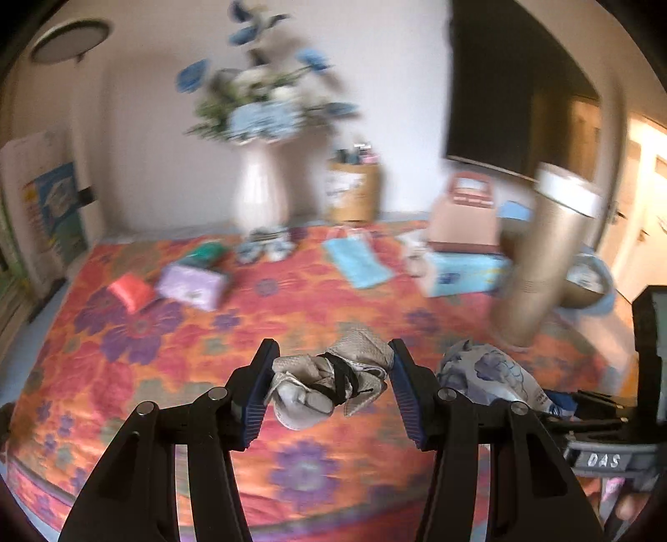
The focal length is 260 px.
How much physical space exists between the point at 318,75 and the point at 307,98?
0.053 metres

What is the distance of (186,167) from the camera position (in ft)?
1.326

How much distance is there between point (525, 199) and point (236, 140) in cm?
88.5

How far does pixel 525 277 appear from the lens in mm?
203

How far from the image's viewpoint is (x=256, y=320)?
261mm

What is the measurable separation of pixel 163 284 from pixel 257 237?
0.160 metres

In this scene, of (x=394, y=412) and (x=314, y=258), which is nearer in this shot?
(x=394, y=412)

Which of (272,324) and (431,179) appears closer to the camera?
(272,324)

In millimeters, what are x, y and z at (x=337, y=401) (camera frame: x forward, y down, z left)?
(98, 51, -3)

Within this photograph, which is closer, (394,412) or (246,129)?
(394,412)

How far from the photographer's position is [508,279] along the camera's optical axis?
0.794ft

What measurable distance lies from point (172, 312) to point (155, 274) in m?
0.104

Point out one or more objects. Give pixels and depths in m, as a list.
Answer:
- blue face mask (359,263): 0.324 m
- blue tissue pack (463,273): 0.291 m
- purple pack (192,284): 0.264 m
- tall gold tumbler (542,259): 0.180 m
- floral cloth (138,334): 0.221 m
- red packet (129,290): 0.242 m

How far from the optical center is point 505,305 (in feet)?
0.776

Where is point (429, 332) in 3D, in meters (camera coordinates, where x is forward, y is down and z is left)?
(0.258, 0.058, -0.106)

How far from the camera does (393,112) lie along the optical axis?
0.443 m

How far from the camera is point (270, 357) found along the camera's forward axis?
10.1 cm

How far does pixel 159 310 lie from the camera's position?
257 millimetres
